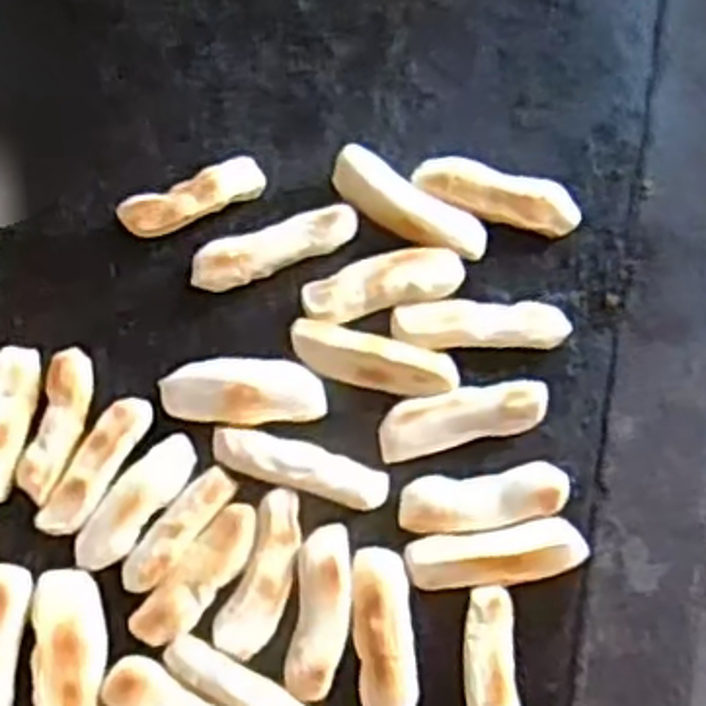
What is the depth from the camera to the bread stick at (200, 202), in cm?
47.3
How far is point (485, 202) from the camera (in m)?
0.461
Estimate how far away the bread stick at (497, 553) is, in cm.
45.3
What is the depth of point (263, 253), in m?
0.459
